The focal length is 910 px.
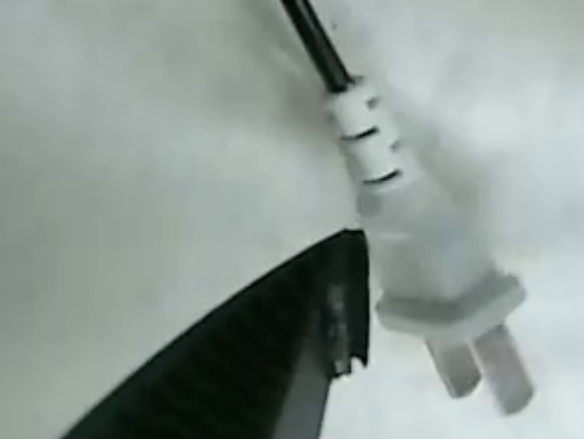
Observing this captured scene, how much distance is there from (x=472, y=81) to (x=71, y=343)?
0.080 meters

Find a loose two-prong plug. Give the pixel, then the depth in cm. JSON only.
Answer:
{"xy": [424, 257], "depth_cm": 13.5}

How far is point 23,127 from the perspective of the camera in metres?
0.141

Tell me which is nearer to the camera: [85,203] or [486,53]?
[486,53]

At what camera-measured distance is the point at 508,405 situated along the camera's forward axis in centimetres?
15.3

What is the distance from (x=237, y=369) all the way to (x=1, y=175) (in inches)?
2.38

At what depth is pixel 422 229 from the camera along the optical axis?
134 millimetres

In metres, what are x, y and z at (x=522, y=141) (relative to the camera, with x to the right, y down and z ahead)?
(0.034, -0.011, 0.131)

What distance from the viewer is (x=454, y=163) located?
0.134 metres

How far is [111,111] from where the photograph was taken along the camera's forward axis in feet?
0.451

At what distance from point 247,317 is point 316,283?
0.011m

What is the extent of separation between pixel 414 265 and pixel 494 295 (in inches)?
0.50

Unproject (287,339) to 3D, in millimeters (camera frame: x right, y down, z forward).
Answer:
(0, 14, 109)

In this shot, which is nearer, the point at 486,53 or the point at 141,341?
the point at 486,53

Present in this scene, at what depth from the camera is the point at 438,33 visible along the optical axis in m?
0.124

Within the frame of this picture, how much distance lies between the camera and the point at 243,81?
0.433 feet

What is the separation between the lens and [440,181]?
136mm
